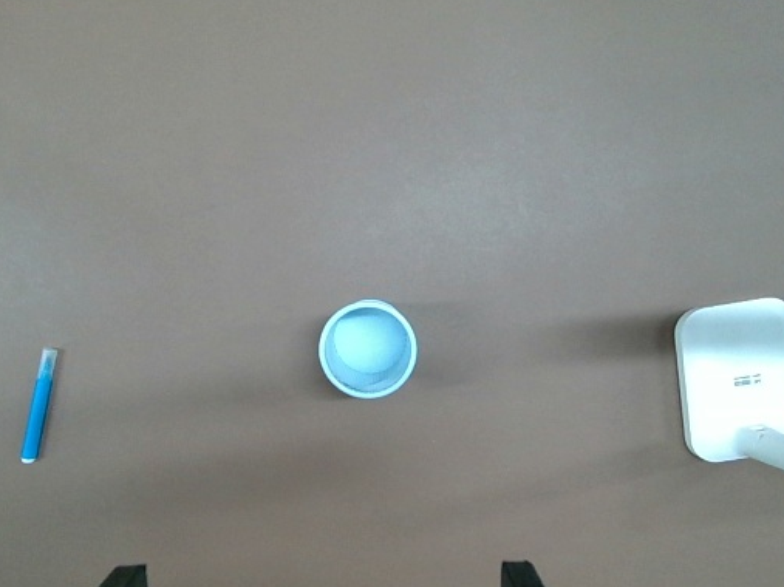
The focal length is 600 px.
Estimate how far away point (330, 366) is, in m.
0.581
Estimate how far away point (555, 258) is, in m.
0.632
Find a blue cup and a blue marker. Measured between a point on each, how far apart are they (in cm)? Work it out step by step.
Blue cup: at (367, 349), depth ~ 63.9 cm
Blue marker: at (47, 365), depth ~ 65.5 cm
Gap in the image plane ~ 35.2 cm
Depth gap = 65.5 - 63.9 = 1.6 cm
Total distance = sqrt(gap in the image plane**2 + depth gap**2) = sqrt(35.2**2 + 1.6**2) = 35.2 cm
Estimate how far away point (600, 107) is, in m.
0.611
